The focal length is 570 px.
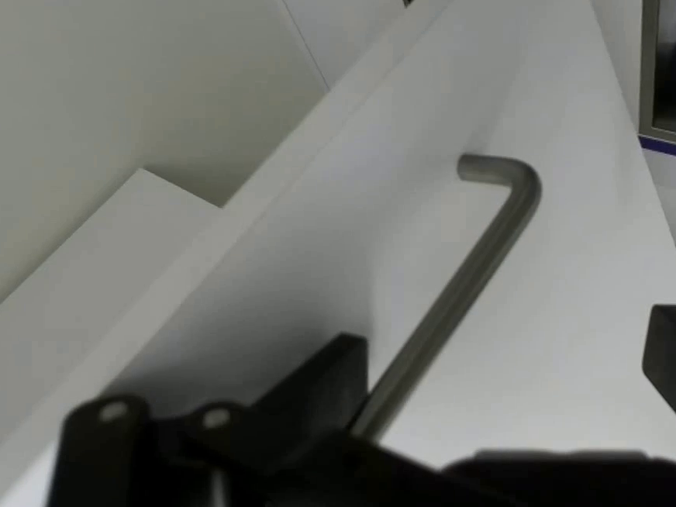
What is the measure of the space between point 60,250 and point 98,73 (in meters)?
0.273

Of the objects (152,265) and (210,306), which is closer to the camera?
(210,306)

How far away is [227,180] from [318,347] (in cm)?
100.8

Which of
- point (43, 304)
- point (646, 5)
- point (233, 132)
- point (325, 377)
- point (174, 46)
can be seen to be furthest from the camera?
point (233, 132)

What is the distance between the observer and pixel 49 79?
2.759 feet

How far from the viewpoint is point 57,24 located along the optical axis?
82.5cm

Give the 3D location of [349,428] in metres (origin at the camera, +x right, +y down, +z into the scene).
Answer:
(0.002, 0.029, 0.093)

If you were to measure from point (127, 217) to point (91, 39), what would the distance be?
0.852 feet

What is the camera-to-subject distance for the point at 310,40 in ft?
3.668

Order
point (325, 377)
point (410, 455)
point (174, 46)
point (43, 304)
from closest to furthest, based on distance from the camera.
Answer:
point (410, 455)
point (325, 377)
point (43, 304)
point (174, 46)

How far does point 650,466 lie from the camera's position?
0.090m

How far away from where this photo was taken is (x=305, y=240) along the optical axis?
0.442 feet

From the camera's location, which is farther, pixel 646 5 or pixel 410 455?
pixel 646 5

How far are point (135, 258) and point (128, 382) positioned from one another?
0.740 meters

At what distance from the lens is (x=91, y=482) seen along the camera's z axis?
0.290 ft

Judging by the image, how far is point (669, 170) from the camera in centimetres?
86.6

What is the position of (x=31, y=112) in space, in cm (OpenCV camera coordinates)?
(-42.8, -19.7, 83.9)

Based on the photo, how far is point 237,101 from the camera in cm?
106.7

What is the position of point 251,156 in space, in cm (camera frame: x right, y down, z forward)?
(-16.8, -19.0, 113.4)

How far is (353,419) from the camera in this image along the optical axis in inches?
3.75

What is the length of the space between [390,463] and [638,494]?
1.51 inches

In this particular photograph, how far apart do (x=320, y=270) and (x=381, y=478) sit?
0.207 ft
